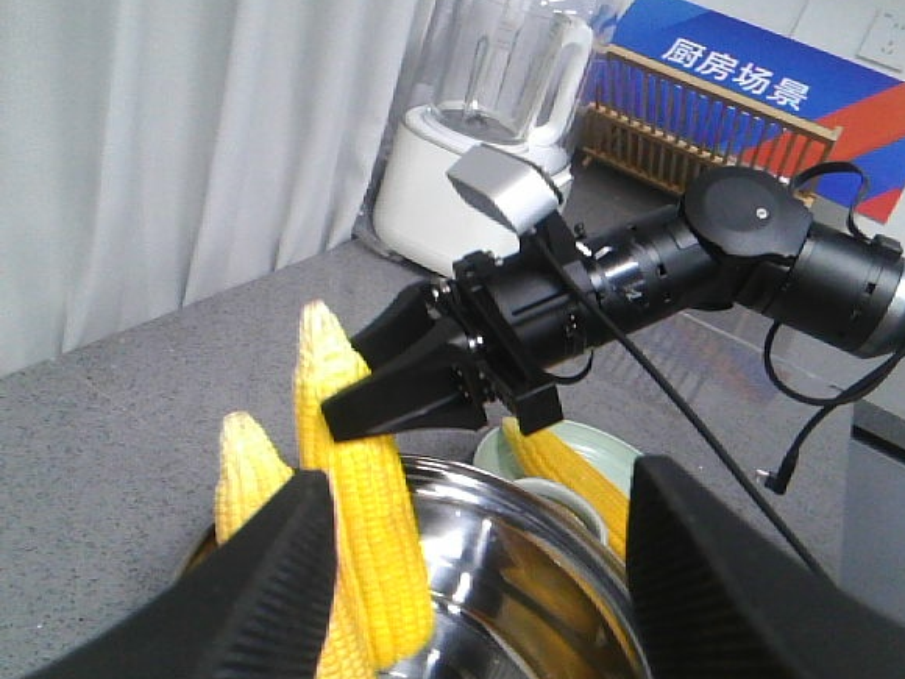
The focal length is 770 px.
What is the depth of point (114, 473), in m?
0.55
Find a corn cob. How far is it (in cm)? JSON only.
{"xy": [542, 455], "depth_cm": 63.6}
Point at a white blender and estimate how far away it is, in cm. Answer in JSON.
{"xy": [507, 49], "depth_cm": 86.4}
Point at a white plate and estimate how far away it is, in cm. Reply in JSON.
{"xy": [598, 447], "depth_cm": 70.9}
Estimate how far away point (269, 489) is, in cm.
31.2
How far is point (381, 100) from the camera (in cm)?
86.2
